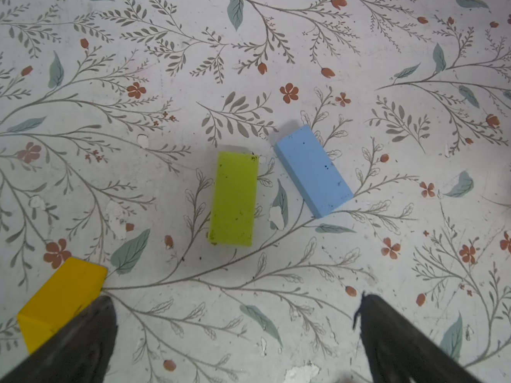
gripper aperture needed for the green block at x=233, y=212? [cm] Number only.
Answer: 2.9
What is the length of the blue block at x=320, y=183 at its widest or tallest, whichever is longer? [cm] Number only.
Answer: 6.0
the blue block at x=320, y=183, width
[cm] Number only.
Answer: 3.1
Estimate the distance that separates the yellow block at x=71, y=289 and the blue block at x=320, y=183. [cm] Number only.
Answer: 17.5
